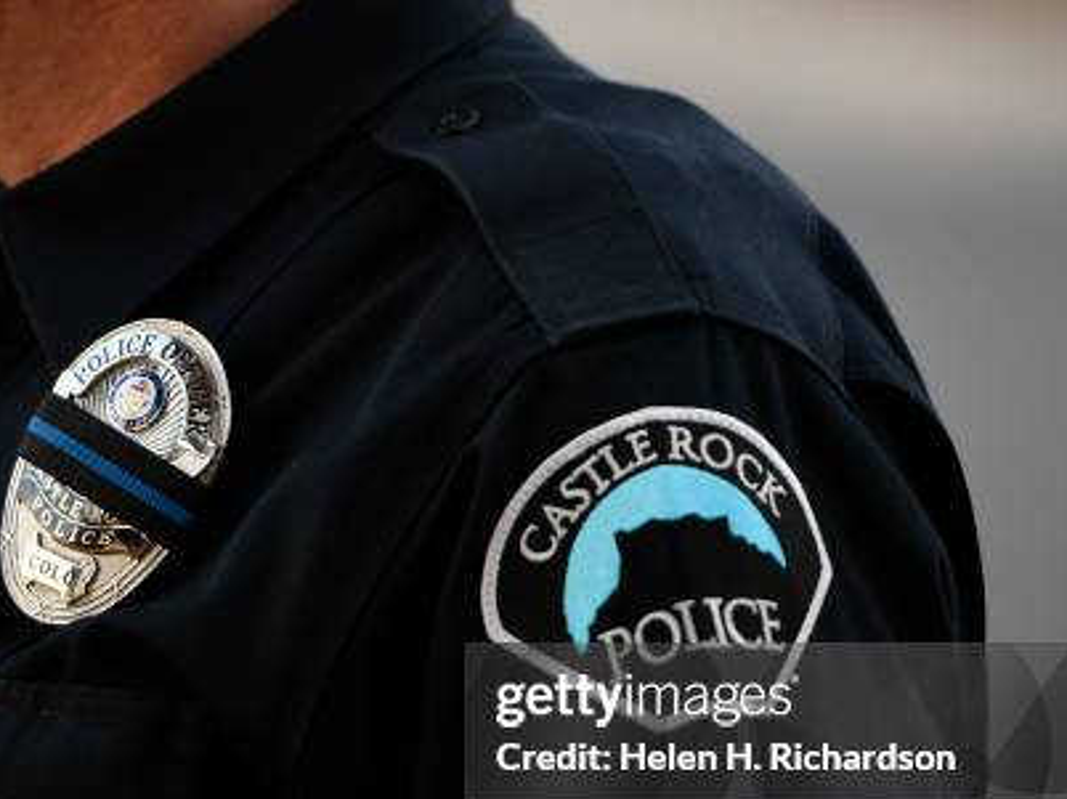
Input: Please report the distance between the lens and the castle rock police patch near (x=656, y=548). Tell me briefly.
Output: Somewhere near 896 mm.
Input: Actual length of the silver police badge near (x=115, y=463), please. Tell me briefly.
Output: Looks like 87 mm.
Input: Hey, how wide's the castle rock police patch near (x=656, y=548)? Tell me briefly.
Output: 81 mm, roughly.
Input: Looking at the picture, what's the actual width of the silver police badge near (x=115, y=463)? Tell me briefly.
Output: roughly 49 mm
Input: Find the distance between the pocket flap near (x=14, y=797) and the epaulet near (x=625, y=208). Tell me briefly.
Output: About 217 mm, straight-line.
